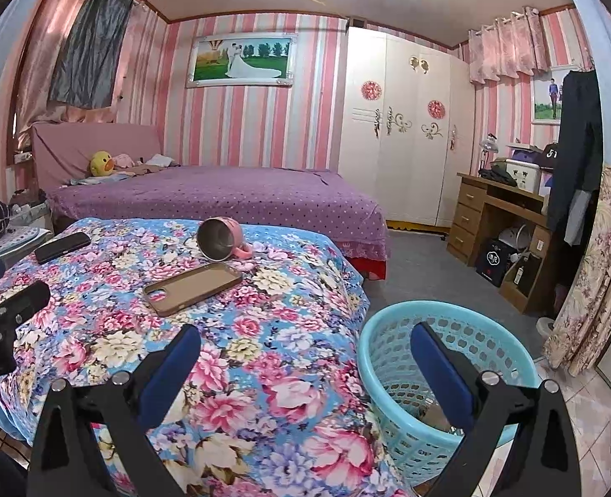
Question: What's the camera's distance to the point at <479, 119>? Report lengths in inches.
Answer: approx. 85.9 inches

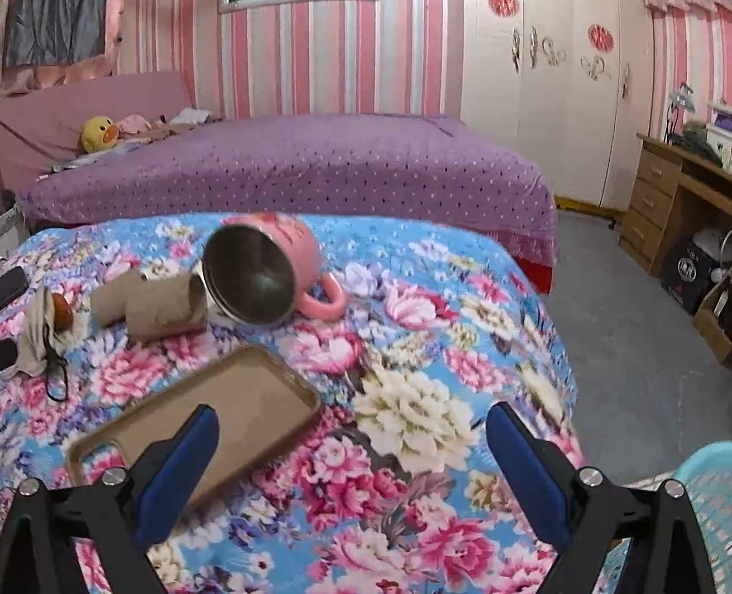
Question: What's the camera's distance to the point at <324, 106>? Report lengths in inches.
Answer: approx. 97.8 inches

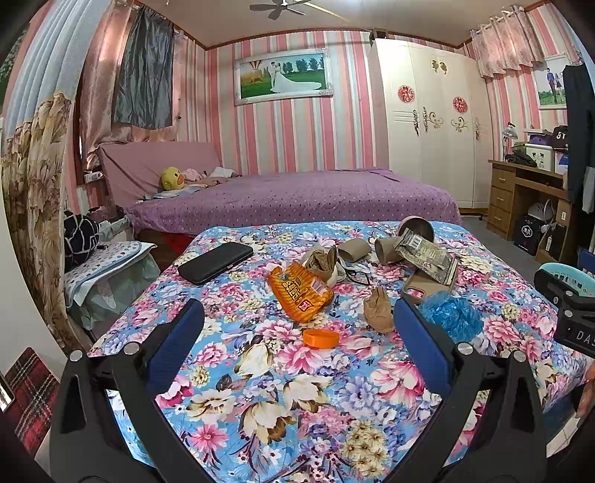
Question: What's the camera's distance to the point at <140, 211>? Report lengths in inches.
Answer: approx. 49.2 inches

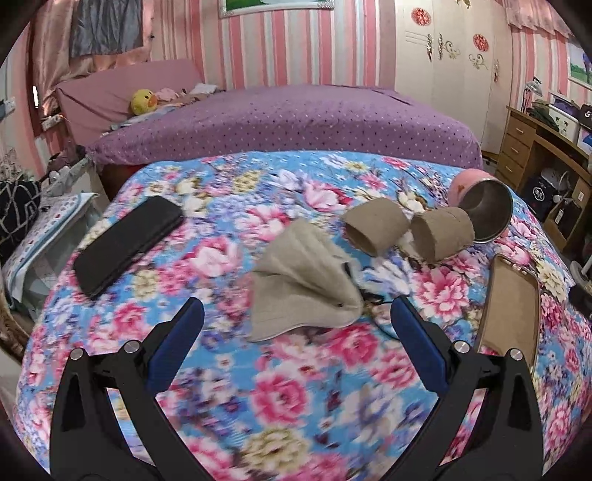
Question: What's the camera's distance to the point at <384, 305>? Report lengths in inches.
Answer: approx. 6.2 inches

